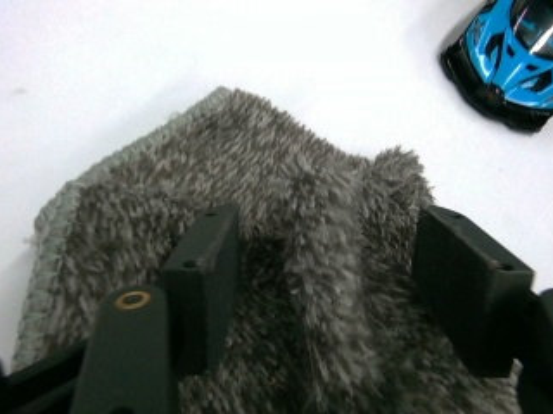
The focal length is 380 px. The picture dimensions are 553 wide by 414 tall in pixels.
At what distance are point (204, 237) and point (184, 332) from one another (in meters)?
0.019

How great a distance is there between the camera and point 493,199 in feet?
0.570

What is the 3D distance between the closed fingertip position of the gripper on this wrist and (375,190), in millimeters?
21

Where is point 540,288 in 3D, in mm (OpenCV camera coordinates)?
(117, 37, 160)

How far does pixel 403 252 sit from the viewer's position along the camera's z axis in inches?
4.26

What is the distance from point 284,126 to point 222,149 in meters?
0.029

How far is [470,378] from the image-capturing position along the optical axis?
0.274 feet

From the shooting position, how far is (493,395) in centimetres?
7.7

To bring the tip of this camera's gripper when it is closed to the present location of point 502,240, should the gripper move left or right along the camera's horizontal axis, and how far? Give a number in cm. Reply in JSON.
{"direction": "right", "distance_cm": 8.8}

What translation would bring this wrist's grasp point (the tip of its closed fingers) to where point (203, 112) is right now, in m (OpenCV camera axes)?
(-0.042, -0.042, 0.024)

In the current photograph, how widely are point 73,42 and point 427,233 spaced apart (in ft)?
0.549

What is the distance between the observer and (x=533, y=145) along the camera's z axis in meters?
0.192

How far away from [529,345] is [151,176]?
0.106 meters

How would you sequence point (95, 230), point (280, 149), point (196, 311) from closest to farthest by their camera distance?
point (196, 311)
point (95, 230)
point (280, 149)

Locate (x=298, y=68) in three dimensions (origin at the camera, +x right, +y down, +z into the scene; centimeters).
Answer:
(1.1, -6.8, 18.3)

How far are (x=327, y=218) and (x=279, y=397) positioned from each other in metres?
0.045

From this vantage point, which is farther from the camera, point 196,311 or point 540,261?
point 540,261

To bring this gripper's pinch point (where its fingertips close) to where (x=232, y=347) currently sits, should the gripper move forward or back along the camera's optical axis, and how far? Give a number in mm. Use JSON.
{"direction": "back", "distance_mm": 20}

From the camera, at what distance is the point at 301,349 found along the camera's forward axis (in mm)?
81

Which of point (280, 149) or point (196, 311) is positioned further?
point (280, 149)

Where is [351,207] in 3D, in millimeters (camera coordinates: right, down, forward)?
(18, 0, 89)

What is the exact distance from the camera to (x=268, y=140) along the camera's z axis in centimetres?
14.9

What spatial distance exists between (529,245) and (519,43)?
0.343ft

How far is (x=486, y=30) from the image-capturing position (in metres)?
0.188

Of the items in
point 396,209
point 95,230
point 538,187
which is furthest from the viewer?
point 538,187

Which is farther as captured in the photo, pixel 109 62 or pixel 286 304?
pixel 109 62

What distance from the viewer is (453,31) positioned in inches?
8.45
